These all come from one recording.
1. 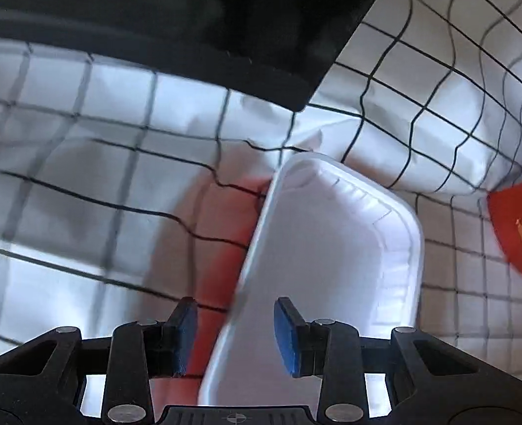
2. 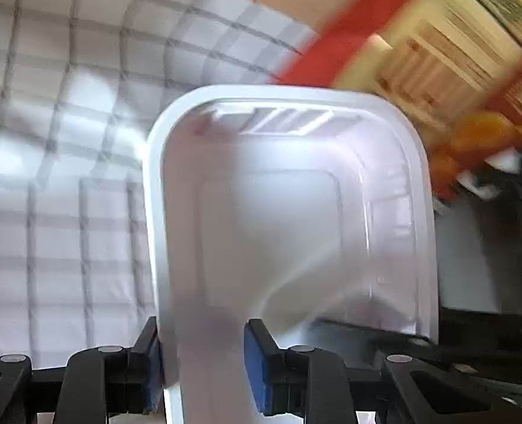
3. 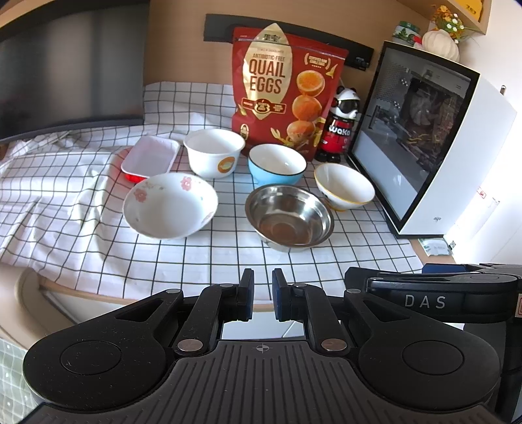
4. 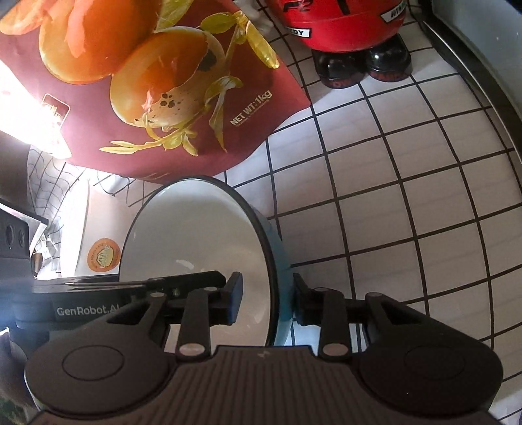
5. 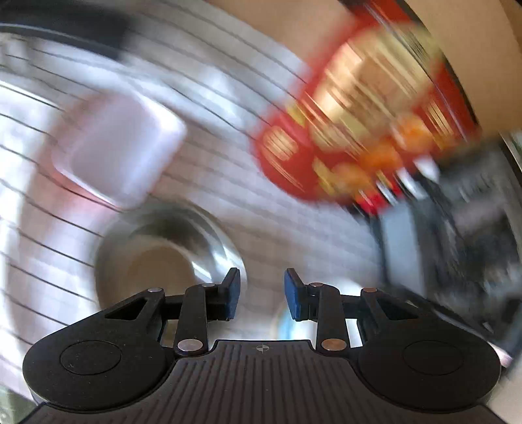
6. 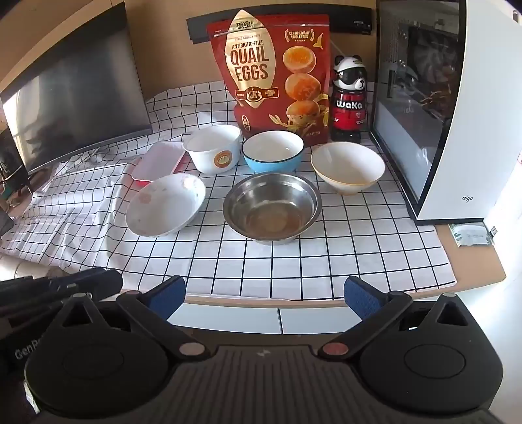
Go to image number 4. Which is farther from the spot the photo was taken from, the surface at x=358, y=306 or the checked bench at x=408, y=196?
The checked bench at x=408, y=196
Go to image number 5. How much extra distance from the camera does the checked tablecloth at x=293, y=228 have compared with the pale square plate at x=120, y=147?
138 millimetres
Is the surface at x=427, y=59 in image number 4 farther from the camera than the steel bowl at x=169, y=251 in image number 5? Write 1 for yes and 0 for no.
0
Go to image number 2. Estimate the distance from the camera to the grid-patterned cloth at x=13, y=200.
324 millimetres
